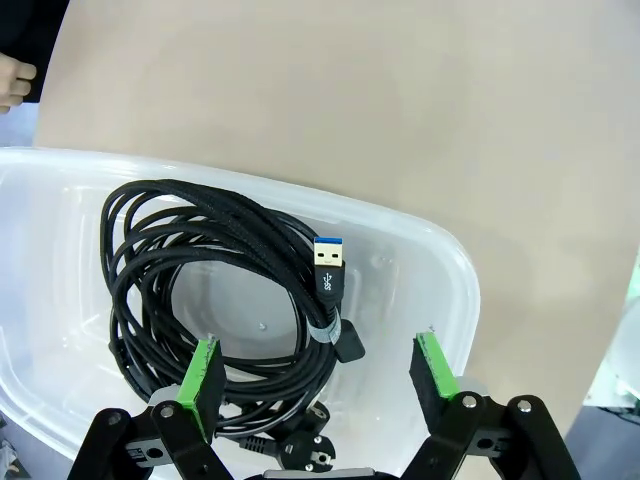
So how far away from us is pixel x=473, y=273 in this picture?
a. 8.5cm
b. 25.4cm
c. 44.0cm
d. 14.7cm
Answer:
d
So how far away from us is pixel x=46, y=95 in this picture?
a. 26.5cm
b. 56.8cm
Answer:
a
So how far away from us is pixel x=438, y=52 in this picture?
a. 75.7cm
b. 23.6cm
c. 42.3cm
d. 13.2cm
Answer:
b
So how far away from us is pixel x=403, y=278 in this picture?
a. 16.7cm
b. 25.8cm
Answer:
b
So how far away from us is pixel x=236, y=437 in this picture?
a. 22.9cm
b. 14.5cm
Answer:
a
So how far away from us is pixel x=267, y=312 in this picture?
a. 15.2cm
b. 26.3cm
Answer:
b
